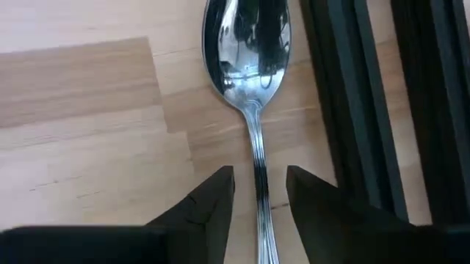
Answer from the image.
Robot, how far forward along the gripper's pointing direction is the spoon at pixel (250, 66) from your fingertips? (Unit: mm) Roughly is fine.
8mm
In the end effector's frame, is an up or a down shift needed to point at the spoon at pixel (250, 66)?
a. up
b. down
a
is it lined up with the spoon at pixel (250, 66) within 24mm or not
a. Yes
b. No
b
